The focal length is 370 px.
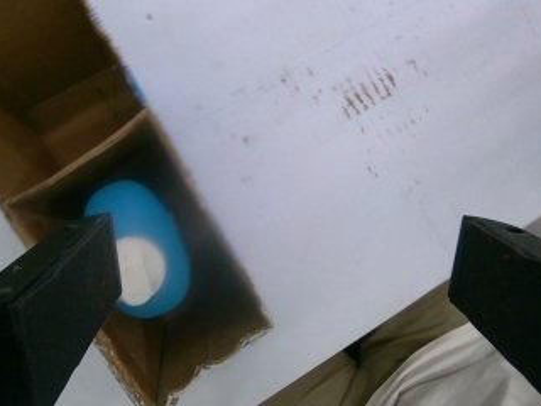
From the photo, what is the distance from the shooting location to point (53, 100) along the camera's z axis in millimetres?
343

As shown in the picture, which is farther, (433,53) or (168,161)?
(433,53)

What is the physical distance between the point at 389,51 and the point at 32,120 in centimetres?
38.5

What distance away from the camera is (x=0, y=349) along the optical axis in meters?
0.057

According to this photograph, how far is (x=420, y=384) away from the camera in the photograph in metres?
0.528

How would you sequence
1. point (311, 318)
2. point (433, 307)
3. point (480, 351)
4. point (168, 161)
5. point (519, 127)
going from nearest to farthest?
point (168, 161)
point (311, 318)
point (519, 127)
point (480, 351)
point (433, 307)

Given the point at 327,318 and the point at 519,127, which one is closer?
the point at 327,318

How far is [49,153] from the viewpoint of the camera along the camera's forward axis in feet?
1.113

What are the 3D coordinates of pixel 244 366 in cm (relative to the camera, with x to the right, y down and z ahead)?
(-2.9, 17.5, 39.2)

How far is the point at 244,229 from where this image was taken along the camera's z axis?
1.271 feet

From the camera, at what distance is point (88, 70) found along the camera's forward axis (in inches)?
13.25

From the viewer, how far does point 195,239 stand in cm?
37.8

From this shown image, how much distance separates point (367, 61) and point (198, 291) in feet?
1.028

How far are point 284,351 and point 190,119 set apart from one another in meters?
0.268

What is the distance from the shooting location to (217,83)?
0.379 metres

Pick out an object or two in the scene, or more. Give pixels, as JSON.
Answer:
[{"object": "bottle", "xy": [149, 246]}]

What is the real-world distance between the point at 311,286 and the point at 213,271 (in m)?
0.109

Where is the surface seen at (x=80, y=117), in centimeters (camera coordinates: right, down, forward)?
(-18.7, -8.4, 34.9)
